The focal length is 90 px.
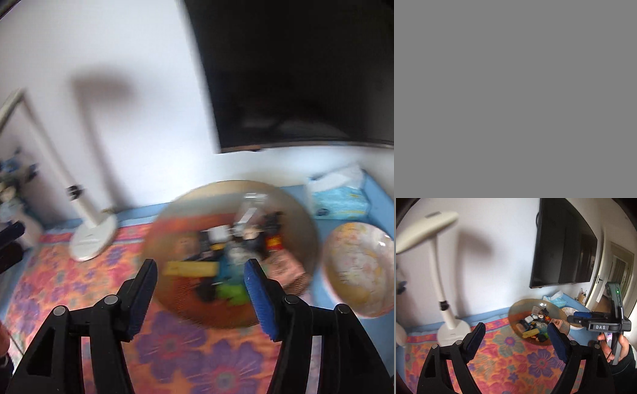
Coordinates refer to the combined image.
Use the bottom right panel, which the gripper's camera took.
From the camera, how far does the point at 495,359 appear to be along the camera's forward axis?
25.4 cm

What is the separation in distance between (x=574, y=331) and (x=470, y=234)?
0.634m

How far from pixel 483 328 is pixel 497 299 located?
1.198ft

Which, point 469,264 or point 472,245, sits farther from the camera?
point 469,264

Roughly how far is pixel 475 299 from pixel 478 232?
28.9cm

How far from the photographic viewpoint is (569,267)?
0.474 m

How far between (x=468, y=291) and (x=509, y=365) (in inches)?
13.04

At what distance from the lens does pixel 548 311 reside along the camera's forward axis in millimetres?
452

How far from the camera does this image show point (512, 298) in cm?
50.5

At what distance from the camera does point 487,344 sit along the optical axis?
0.302m

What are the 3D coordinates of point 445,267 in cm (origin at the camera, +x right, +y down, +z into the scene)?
(-26.5, -12.1, 26.5)

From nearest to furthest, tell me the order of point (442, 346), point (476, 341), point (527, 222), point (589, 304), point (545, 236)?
1. point (476, 341)
2. point (442, 346)
3. point (545, 236)
4. point (527, 222)
5. point (589, 304)

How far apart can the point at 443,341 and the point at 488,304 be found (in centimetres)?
27.7

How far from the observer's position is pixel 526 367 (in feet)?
0.777

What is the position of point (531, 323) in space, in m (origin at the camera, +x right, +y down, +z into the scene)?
(0.073, 0.109, 0.395)

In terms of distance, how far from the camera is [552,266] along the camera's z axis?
39.6cm

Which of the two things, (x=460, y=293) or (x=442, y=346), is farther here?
(x=460, y=293)

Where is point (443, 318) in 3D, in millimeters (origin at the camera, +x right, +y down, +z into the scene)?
(-272, 73, 270)

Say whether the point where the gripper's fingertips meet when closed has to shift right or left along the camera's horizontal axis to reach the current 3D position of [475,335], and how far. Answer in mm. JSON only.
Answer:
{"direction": "left", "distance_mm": 39}

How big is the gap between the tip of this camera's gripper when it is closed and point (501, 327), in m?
0.269

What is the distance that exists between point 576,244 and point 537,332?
56.8 cm

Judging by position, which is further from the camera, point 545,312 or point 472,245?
point 545,312

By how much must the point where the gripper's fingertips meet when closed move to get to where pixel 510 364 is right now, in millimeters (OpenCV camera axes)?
(-17, 175, 115)

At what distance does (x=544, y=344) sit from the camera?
276 mm

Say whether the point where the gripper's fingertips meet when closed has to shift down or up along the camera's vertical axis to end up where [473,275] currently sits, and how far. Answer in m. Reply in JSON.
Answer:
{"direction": "up", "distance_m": 0.131}

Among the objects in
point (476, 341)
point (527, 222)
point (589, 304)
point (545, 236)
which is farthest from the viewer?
point (589, 304)

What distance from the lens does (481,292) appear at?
1.312 ft
